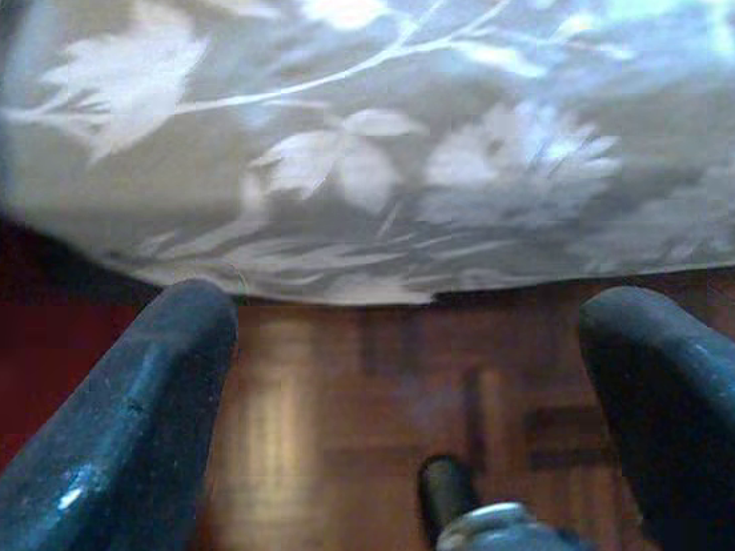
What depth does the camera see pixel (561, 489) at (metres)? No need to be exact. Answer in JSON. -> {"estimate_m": 0.65}
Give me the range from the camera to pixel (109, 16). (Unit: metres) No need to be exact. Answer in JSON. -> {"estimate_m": 0.27}
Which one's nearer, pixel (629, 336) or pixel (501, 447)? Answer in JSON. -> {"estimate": "pixel (629, 336)"}
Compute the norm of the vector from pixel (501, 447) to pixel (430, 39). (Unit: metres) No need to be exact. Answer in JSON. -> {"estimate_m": 0.52}
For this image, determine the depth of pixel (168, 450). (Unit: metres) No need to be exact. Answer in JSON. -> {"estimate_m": 0.07}
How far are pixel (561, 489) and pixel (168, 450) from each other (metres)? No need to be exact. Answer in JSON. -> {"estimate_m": 0.68}
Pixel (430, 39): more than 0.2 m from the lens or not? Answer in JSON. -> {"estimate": true}
